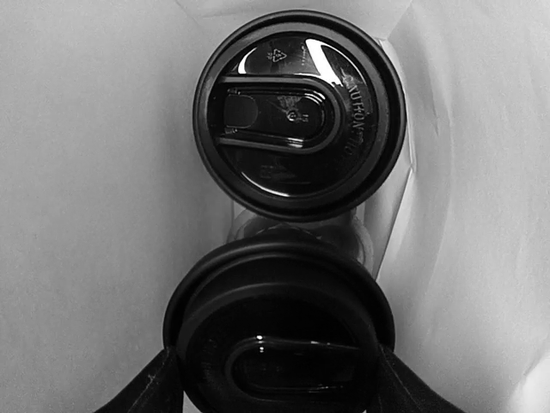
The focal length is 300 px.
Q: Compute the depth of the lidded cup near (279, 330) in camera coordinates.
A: roughly 8.5 cm
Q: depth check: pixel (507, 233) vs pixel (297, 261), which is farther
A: pixel (507, 233)
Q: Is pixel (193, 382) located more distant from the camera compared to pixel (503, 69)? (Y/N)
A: N
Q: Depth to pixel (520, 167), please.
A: roughly 13.9 cm
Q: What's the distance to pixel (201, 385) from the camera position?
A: roughly 8.7 cm
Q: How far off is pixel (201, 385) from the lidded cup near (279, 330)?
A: roughly 3.6 cm
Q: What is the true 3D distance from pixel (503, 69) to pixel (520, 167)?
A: roughly 6.6 cm
